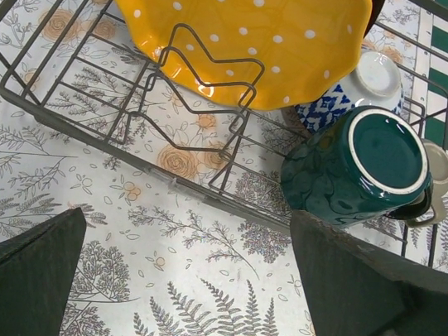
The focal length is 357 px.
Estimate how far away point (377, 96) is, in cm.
32.0
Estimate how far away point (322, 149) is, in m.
0.276
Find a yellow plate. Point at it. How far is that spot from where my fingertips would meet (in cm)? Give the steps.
Where the fingertips would meet: pixel (184, 218), depth ≈ 14.9 cm
Yellow plate: pixel (252, 21), depth ≈ 27.4 cm
Forward = object depth - fingertip depth = 27.4 - 14.9 = 12.5 cm
Right of the fingertips ≈ 5.1 cm
Down from the fingertips ≈ -13.7 cm
Straight-line distance = √(forward² + right² + down²) = √(12.5² + 5.1² + (-13.7)²) = 19.2 cm
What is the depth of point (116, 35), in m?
0.364
